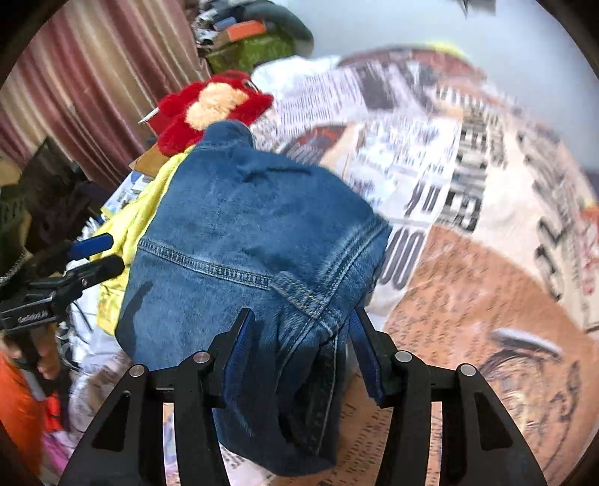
In camera coordinates, the spot at x=213, y=294 has a depth of 17cm.
The distance from the camera to the spot at x=283, y=388 is 12cm.
The distance between the lens and the spot at x=365, y=256 is 14cm.
A straight line from the spot at x=365, y=256 to the spot at x=283, y=388 would be 10cm long.
The spot at x=126, y=222 has a depth from the camera of 29cm.
In camera coordinates, the spot at x=243, y=226 has a depth of 20cm.
The straight-line distance between the spot at x=243, y=226 and the spot at x=292, y=414 is 15cm.
The spot at x=294, y=282 sits 13cm from the camera.
